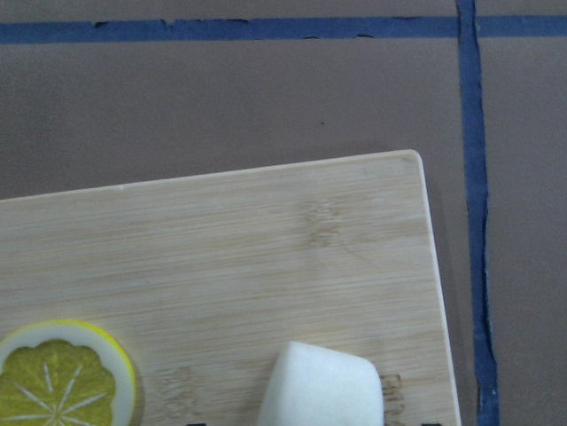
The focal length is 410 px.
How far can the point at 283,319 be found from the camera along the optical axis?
15.8 centimetres

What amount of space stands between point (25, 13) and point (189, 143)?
9.5 centimetres

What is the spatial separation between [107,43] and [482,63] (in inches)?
6.54

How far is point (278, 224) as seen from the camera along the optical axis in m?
0.161

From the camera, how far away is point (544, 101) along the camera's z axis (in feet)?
0.593

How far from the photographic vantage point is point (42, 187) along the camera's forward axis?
176mm

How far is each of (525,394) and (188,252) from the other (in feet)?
0.494

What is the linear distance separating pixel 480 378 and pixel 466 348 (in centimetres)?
1.4

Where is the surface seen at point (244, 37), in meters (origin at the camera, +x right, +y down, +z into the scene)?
(-0.017, -0.079, 0.183)

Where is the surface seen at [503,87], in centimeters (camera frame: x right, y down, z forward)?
(9.7, -5.6, 18.1)

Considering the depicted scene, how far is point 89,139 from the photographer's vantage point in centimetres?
17.8

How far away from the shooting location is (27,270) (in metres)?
0.160

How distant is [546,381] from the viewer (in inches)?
6.72

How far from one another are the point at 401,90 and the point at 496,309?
10.2 cm

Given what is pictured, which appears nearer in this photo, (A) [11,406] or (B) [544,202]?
(A) [11,406]

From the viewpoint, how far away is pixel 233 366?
0.157m

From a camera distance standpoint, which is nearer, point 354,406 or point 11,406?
point 354,406

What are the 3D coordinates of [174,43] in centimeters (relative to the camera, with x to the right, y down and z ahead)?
(-4.8, -7.6, 18.2)

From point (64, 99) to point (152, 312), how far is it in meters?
0.101

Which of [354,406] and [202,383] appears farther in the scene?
[202,383]

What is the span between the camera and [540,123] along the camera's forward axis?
0.180 meters

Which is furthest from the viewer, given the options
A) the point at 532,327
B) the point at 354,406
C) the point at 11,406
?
the point at 532,327

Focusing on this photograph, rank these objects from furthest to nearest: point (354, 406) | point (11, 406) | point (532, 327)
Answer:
point (532, 327)
point (11, 406)
point (354, 406)
